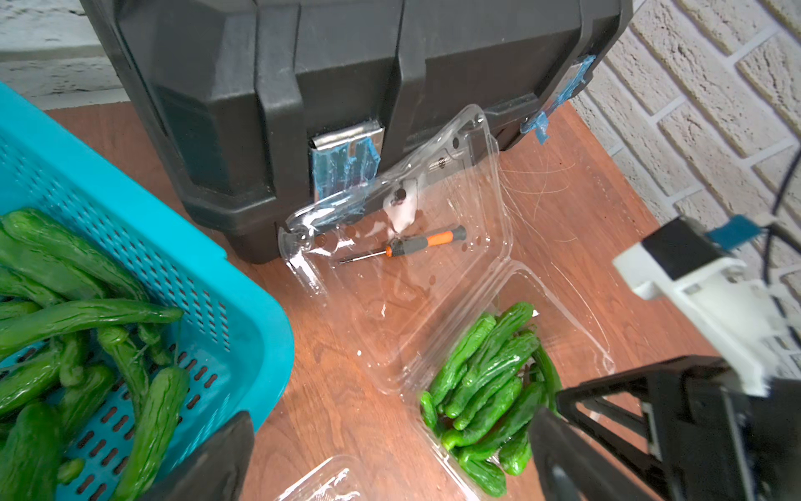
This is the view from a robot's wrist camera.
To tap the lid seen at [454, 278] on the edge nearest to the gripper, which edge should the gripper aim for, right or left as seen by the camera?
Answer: left
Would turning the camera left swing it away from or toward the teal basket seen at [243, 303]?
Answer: toward
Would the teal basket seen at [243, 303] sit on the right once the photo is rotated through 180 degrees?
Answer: yes
